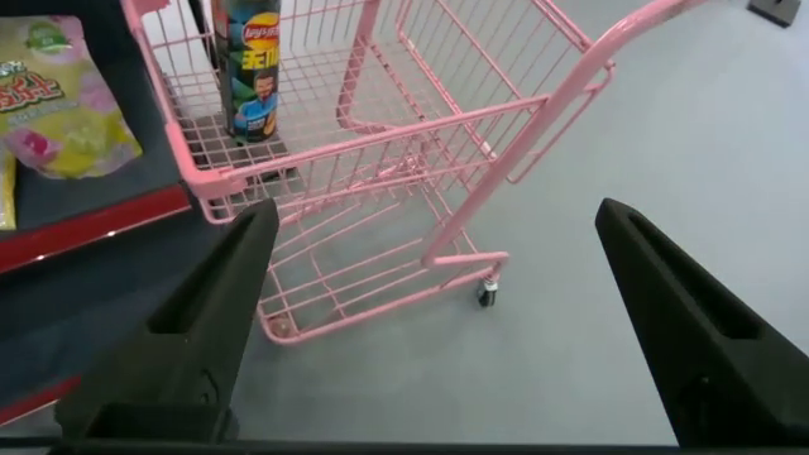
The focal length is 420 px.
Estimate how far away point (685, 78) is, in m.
1.81
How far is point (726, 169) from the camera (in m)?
1.59
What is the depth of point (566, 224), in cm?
132.6
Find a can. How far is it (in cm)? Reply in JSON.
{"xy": [245, 18], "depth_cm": 40.4}
